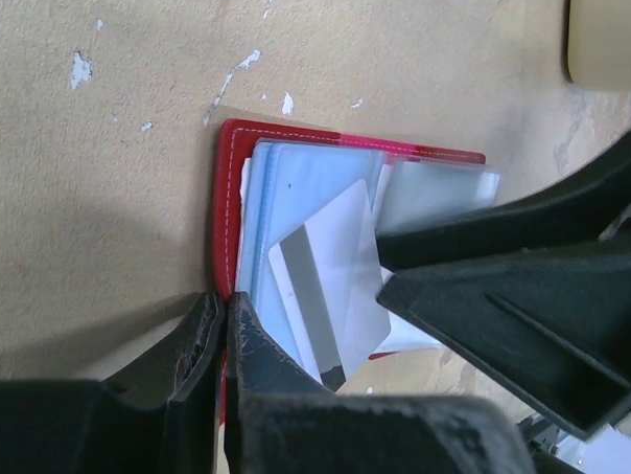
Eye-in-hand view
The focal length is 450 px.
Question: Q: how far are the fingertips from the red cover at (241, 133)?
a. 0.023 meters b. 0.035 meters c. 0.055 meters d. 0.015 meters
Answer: c.

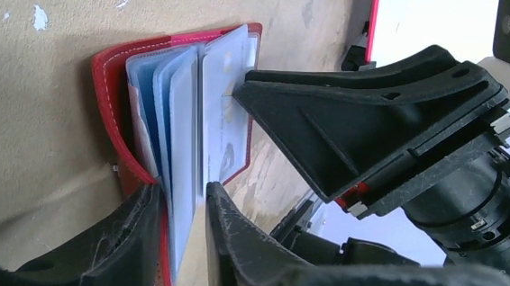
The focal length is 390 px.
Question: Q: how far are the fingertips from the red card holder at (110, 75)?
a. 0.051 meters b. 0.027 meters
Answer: a.

